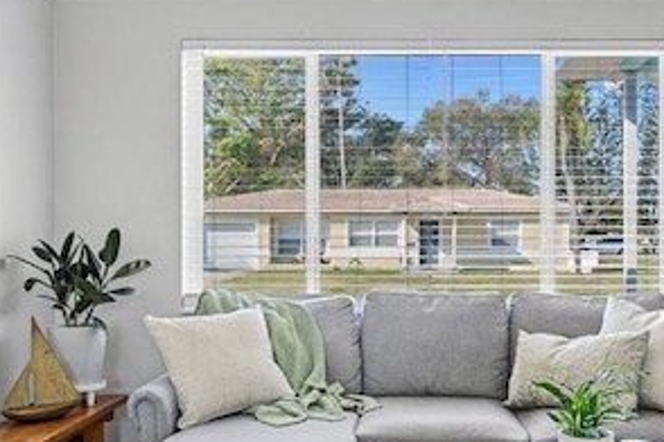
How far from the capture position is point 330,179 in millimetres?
3861

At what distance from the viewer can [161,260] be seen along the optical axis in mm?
3864

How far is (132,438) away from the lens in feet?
12.7

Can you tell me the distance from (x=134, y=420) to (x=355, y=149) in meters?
1.61

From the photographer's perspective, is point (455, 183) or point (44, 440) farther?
point (455, 183)

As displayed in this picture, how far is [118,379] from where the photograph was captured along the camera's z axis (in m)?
3.89

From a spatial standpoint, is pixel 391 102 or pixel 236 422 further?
pixel 391 102

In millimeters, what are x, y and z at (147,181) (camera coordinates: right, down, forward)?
(-843, -177, 3883)

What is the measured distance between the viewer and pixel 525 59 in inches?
149

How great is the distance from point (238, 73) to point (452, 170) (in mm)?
1113

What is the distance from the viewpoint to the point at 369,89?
384 cm

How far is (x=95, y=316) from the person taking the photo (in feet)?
12.4

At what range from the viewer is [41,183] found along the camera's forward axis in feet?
12.5

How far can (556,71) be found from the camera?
12.3 feet

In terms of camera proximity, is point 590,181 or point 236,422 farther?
point 590,181

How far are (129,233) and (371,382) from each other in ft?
4.45

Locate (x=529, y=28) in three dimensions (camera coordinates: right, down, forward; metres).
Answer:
(0.92, -0.89, 3.72)

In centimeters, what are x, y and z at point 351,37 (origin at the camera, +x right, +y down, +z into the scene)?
(10, -85, 381)

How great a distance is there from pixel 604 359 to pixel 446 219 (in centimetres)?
110

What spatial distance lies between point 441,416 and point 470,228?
3.65ft

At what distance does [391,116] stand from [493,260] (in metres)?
0.84
